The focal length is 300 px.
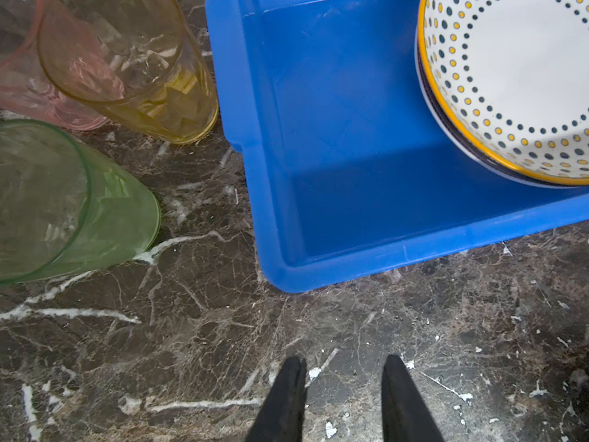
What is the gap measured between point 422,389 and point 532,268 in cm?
13.0

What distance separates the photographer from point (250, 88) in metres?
0.17

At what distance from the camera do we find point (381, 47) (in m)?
0.26

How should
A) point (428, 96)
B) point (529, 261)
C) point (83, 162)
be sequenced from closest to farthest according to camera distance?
point (83, 162), point (428, 96), point (529, 261)

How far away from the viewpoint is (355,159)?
0.25 metres

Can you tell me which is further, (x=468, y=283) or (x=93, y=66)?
(x=468, y=283)

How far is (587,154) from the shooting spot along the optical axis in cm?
19.3

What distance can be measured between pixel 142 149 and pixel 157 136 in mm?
34

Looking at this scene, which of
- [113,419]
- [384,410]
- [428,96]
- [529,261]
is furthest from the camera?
[113,419]

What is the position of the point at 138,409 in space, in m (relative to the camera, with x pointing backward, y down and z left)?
(-0.257, 0.131, 0.113)

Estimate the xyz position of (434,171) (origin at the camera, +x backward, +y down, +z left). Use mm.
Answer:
(-242, -39, -120)

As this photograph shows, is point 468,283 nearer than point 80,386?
Yes

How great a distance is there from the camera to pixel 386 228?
0.24 m

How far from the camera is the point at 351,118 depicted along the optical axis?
25.6cm

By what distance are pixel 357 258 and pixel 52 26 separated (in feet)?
0.72

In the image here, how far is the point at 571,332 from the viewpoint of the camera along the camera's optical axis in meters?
0.22

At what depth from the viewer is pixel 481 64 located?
217 mm

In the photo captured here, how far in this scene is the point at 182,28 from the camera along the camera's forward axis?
0.607 ft

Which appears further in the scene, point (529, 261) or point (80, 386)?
point (80, 386)

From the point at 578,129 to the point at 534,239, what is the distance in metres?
0.09

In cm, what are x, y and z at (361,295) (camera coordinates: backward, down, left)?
(-24.5, 5.6, -5.6)

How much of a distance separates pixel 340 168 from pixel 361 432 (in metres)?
0.19

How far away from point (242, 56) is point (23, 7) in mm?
146
